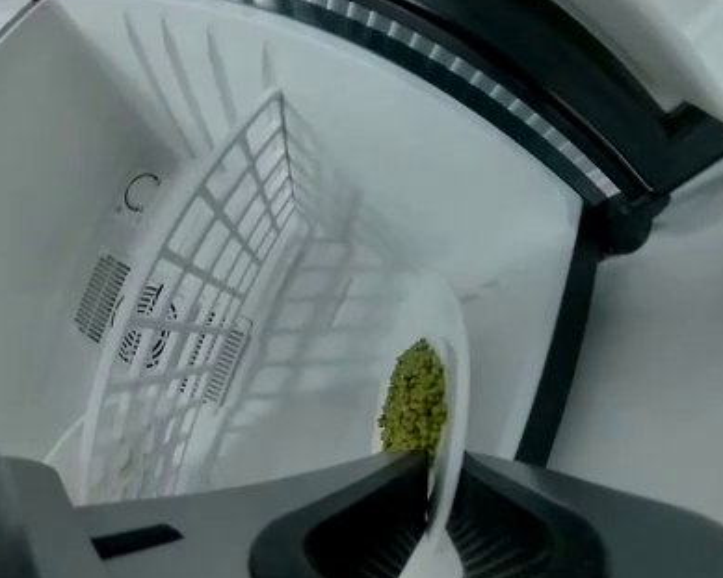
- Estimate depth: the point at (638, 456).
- 7.0 centimeters
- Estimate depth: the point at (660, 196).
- 8.5 centimeters
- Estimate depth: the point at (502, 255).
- 16.3 centimeters
